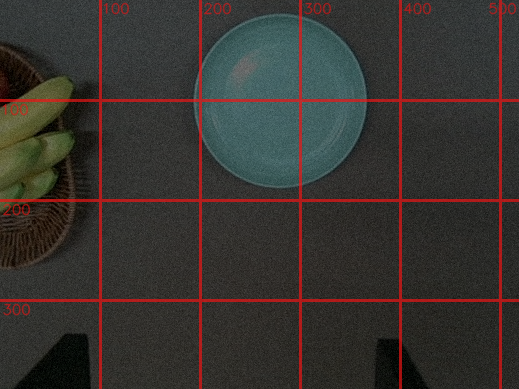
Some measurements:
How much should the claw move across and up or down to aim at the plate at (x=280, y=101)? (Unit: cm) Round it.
3 centimeters right, 12 centimeters up.
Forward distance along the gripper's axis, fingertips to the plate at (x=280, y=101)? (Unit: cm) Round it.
Approximately 42 centimeters.
